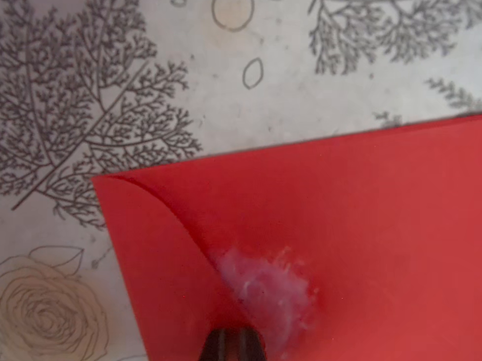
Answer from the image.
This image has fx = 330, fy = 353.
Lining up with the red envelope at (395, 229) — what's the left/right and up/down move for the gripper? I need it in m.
right: 0.04, up: 0.04
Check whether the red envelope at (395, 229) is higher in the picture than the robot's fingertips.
yes
